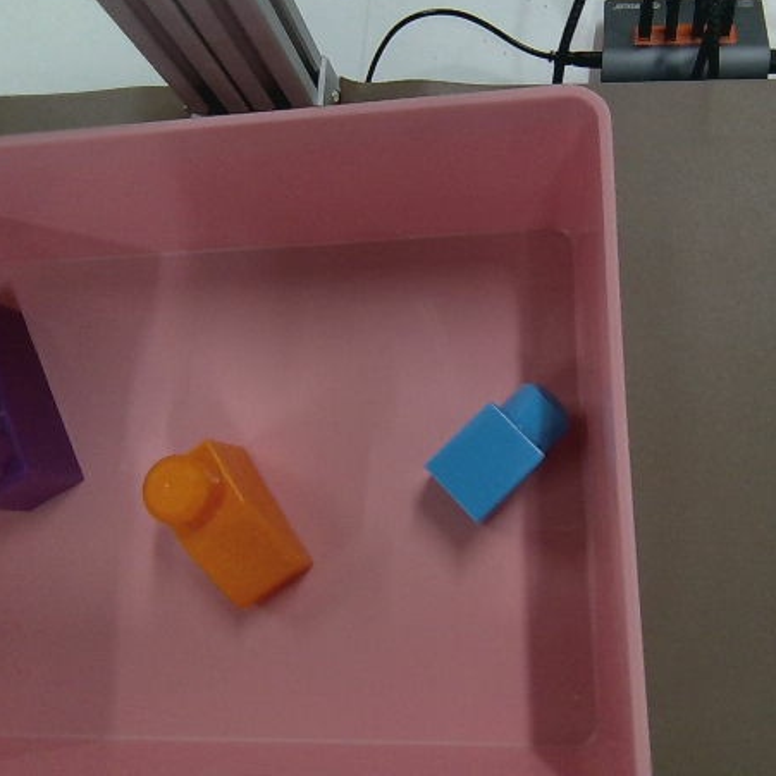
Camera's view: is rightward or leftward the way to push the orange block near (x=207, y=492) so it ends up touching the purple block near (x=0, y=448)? Leftward.
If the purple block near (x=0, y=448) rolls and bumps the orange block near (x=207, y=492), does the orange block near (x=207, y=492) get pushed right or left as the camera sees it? Right.
